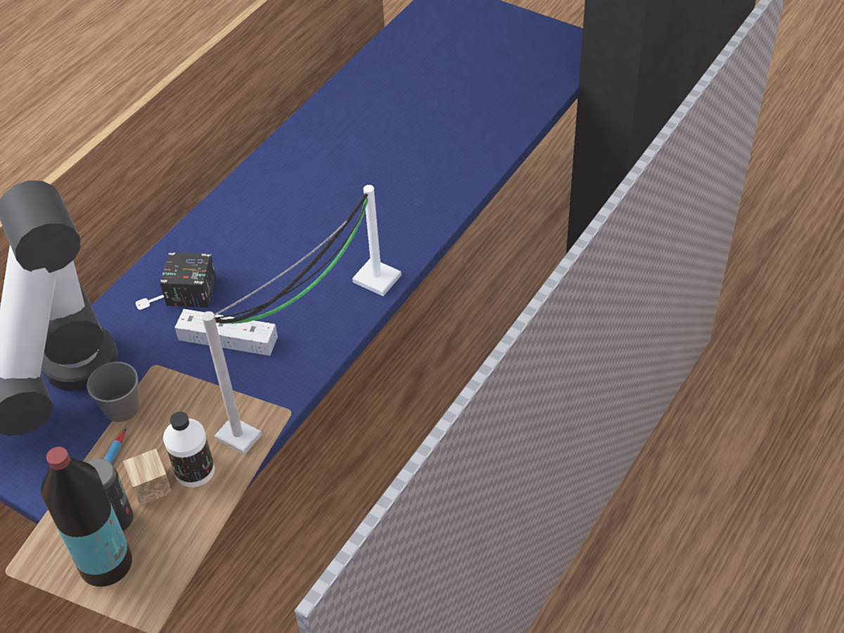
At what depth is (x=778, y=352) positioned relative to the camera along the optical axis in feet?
11.21

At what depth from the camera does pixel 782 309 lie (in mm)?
3518

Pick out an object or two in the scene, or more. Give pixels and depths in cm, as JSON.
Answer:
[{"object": "cup", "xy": [115, 390], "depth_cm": 226.2}, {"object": "box", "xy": [188, 280], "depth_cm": 236.7}]

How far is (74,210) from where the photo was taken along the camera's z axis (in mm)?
2547

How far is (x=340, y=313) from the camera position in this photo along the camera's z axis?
2.39m

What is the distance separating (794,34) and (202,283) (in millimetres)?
2768

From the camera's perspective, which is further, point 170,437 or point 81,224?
point 81,224

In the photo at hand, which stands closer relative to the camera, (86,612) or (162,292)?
(162,292)

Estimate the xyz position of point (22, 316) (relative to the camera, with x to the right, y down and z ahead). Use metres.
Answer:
(-0.666, -0.001, 2.073)

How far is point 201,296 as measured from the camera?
2384mm

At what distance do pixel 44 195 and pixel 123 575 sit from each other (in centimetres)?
63.6

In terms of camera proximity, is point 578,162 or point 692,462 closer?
point 578,162

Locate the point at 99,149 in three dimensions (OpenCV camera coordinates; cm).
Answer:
(-65.7, -34.0, 253.7)

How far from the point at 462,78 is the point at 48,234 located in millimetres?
1154

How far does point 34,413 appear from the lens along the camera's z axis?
7.008 ft

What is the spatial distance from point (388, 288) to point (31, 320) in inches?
26.74

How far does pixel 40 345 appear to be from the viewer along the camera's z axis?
6.936ft

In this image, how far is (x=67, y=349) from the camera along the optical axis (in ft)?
7.25
